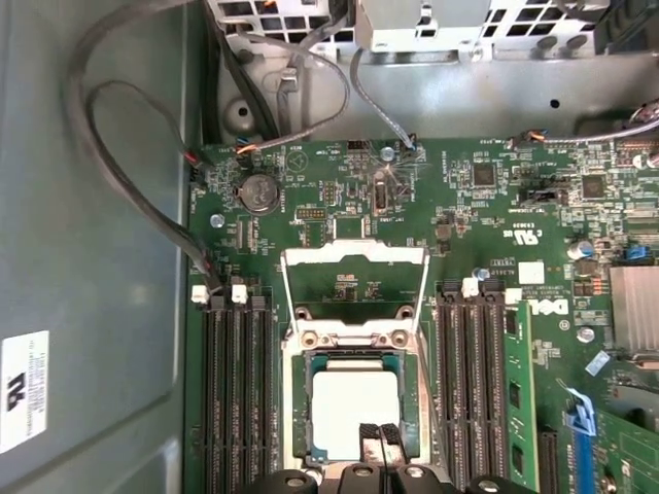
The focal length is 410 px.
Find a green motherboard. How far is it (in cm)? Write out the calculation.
Location: (536, 236)
Opposite edges: (421, 139), (421, 457)
Size in pixels = 457 - 139 = 318 px
Physical size ~ 16.8 cm
Depth = focal length * physical size / size in pixels = 410 * 16.8 / 318 = 21.7 cm
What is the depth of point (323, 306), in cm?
21.9
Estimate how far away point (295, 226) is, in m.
0.224
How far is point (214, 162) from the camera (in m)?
0.229
